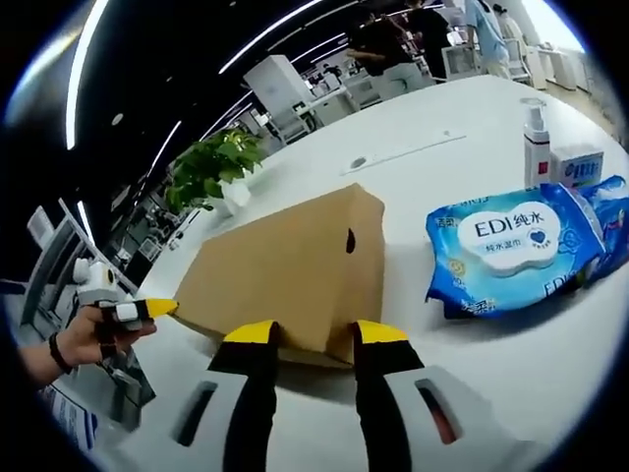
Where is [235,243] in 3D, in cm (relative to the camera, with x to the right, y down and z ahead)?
(-9.1, 1.2, 22.5)

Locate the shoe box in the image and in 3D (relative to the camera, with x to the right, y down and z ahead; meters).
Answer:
[290, 270], at (-0.018, 0.027, 0.146)

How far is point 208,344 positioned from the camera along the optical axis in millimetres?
280

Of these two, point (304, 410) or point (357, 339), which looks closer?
point (357, 339)

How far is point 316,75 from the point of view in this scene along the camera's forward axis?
4.427 metres

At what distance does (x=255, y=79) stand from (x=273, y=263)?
18.806ft

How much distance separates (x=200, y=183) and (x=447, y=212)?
617 millimetres

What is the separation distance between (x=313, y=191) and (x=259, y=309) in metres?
0.351

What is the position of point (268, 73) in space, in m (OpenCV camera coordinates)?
(-1.146, -3.925, 3.913)

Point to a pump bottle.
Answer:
(536,147)

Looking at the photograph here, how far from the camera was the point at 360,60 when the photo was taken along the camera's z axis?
1.570m

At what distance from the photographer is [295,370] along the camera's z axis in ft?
0.597

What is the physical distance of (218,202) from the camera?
634 millimetres

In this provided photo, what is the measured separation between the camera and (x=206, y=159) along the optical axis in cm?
53.2

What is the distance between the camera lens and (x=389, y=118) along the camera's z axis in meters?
0.547

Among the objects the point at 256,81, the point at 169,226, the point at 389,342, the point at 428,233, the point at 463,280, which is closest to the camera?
the point at 389,342

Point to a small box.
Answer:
[577,167]

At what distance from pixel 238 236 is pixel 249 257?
0.173 ft

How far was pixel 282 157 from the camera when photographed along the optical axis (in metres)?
0.896

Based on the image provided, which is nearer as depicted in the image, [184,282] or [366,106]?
[184,282]
